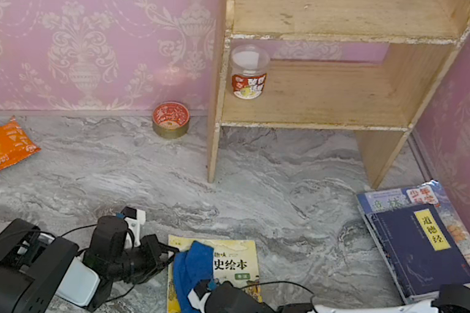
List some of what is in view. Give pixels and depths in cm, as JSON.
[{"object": "orange snack bag", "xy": [5, 145], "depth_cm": 111.5}, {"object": "wooden two-tier shelf", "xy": [435, 8], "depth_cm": 81.0}, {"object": "white red cup", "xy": [249, 62], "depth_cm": 94.9}]
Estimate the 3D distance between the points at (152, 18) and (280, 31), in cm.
38.2
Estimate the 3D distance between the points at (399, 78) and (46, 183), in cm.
82.4
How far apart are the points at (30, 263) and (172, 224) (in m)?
0.503
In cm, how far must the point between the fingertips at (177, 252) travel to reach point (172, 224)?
7.4
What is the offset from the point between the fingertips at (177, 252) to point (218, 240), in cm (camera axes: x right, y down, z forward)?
8.9, -1.9, 2.7
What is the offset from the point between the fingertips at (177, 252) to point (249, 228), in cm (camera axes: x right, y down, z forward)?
16.0, -4.1, 5.0
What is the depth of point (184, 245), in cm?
96.0
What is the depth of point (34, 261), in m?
0.548
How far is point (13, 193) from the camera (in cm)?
107.5
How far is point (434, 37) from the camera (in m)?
0.753
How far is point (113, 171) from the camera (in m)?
1.113
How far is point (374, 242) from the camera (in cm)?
95.3
